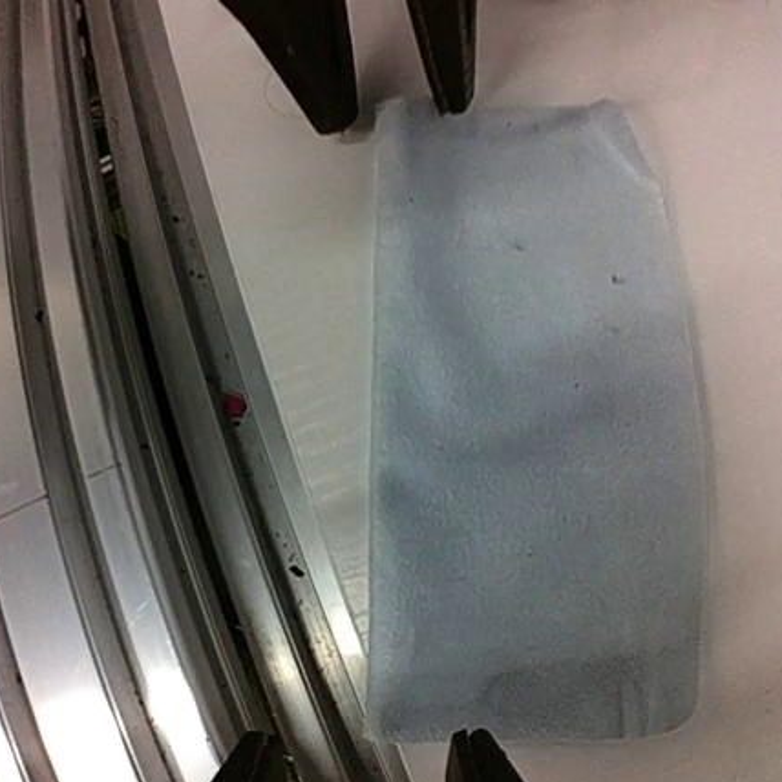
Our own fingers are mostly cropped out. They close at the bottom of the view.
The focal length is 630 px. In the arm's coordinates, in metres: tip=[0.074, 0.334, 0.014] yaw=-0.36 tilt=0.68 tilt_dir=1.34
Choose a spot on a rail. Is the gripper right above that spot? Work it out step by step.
Rail: pixel (41, 459)
Where the gripper would land: (380, 729)
Gap right in the image ≈ -0.071 m
Gap up in the image ≈ 0.055 m
Image right, in the arm's axes = (cos(yaw), sin(yaw)) = (cos(-0.36), sin(-0.36)) = (0.936, -0.352)
Image up, in the arm's axes = (-sin(yaw), cos(yaw)) = (0.352, 0.936)
Move = gap right × image right + gap up × image up = -0.071 × (0.936, -0.352) + 0.055 × (0.352, 0.936) = (-0.047, 0.076) m
New position = tip + move = (0.074, 0.334) + (-0.047, 0.076) = (0.027, 0.410) m
Length of the move = √((-0.047)² + 0.076²) = 0.089 m
Lined up (within 0.02 m)? 0.089 ≥ 0.02, so no
